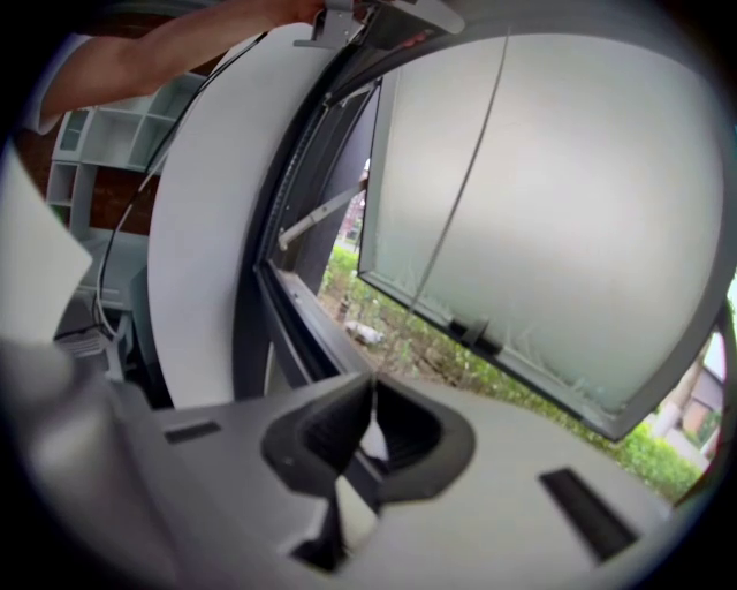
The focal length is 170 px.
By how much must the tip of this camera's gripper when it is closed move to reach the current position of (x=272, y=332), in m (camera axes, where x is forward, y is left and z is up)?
(0.159, 0.163, -0.020)

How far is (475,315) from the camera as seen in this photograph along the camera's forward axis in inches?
13.22

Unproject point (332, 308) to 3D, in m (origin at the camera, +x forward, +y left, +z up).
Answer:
(2.497, 0.588, -0.275)

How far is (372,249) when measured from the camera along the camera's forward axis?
0.560 metres

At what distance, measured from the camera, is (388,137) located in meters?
0.408

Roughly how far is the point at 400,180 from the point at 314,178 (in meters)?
0.226

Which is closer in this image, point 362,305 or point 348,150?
point 348,150

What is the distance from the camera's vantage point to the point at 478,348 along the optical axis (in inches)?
12.13

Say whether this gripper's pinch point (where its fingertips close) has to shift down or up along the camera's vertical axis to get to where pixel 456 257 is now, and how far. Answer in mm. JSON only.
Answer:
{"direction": "up", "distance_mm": 123}

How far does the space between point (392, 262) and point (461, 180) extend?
285mm

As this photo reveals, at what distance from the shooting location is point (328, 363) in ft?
0.538

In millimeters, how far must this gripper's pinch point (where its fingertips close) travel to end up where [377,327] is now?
1953

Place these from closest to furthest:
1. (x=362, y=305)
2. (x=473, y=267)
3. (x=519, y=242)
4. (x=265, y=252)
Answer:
(x=519, y=242) < (x=473, y=267) < (x=265, y=252) < (x=362, y=305)

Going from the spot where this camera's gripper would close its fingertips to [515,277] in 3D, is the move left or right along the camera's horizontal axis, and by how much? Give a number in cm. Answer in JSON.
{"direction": "right", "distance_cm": 27.1}

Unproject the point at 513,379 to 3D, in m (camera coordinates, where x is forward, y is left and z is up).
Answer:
(0.258, -0.273, -0.175)

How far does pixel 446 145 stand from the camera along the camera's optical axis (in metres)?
0.305

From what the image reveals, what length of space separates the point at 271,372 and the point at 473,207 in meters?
0.798

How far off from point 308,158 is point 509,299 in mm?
522

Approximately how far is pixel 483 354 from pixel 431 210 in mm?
337

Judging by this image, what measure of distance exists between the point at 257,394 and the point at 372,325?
1543mm

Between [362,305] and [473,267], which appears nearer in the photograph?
[473,267]

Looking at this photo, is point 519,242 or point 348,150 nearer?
point 519,242

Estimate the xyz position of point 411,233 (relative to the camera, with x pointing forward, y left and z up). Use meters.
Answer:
(0.436, -0.103, 0.147)

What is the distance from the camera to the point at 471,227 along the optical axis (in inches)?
12.38

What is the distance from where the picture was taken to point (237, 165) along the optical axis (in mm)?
292

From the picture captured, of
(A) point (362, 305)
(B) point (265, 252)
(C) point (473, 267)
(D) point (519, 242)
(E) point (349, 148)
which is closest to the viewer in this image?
(D) point (519, 242)

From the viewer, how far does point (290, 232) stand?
0.401 metres
